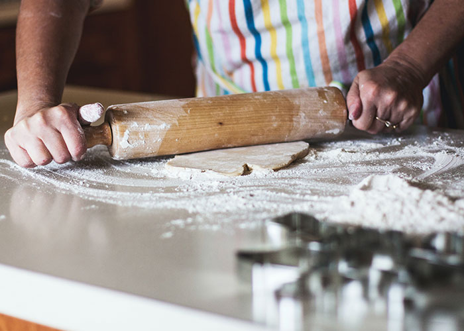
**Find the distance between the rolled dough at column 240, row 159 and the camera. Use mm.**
885 mm

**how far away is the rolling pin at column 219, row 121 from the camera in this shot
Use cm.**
90.8 cm

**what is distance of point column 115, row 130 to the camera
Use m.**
0.874 m

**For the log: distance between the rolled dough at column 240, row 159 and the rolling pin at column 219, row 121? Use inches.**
2.1 in

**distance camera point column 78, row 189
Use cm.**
83.0 cm

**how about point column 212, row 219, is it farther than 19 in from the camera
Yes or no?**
Yes

